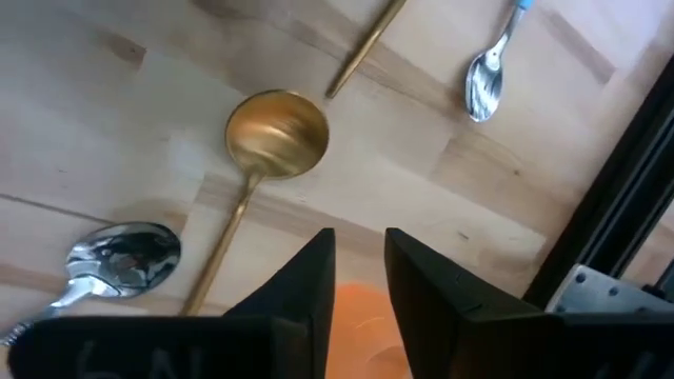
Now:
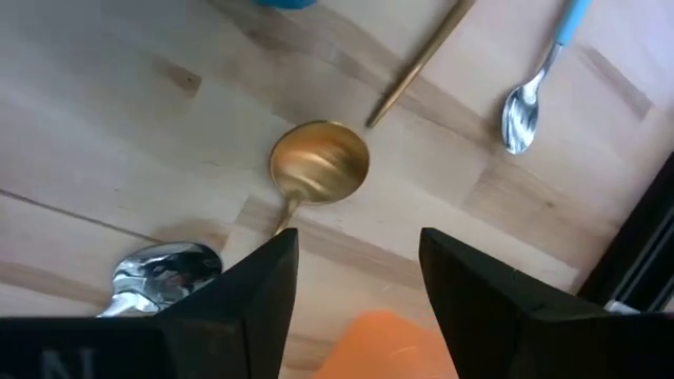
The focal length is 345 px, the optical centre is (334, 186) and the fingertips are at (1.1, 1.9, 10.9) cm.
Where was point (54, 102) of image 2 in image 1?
out of view
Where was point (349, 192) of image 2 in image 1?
[310, 165]
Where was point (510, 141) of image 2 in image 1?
[474, 109]
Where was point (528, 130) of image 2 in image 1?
[491, 97]
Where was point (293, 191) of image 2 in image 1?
[253, 166]
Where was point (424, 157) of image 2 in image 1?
[388, 127]
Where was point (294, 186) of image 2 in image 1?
[253, 161]
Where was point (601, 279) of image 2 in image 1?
[566, 246]
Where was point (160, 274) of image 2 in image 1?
[111, 256]
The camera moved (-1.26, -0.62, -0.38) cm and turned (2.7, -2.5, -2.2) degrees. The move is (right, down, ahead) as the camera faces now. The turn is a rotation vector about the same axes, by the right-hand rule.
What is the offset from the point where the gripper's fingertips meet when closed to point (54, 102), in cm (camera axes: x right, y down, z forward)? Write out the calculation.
In image 1: out of view, so can't triangulate
Estimated depth ≈ 15.1 cm
Right of the camera ≈ -12.5 cm
Down from the camera ≈ -3.7 cm
Offset = (right, down, depth) − fingertips = (-12.5, -3.7, 15.1) − (1.1, 1.9, 10.9) = (-13.6, -5.6, 4.2) cm
Between the fingers? no
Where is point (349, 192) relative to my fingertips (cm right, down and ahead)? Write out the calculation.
In image 1: (310, 165)
Lens distortion: small
With the camera's turn undone = (310, 165) rotated by (-2.7, 2.5, 2.2) degrees = (326, 181)
Disparity in x = 326 − 349 = -23 px
Pixels from centre = 326 − 334 = -8 px
Depth = (focal length × move right − pixels from centre × move ahead) / disparity = (345 × (-1.26) − (-8) × (-0.38)) / (-23) = (-434.7 − 3.04) / (-23) = -437.74 / (-23) = 19.0 cm
Right of the camera = (x − centre x) × depth / focal length = (349 − 334) × 19.0 / 345 = 0.8 cm
Down from the camera = (y − centre y) × depth / focal length = (192 − 186) × 19.0 / 345 = 0.3 cm
Offset = (right, down, depth) − fingertips = (0.8, 0.3, 19.0) − (1.1, 1.9, 10.9) = (-0.3, -1.6, 8.1) cm
Between the fingers? no
